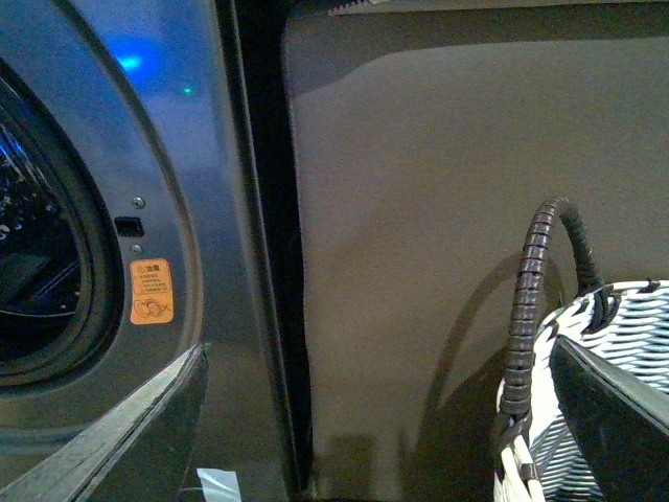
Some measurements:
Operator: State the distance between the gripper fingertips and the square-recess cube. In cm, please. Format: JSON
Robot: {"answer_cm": null}
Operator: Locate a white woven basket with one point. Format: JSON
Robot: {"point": [627, 314]}
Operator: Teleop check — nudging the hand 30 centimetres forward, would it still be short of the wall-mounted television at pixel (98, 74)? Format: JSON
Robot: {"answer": null}
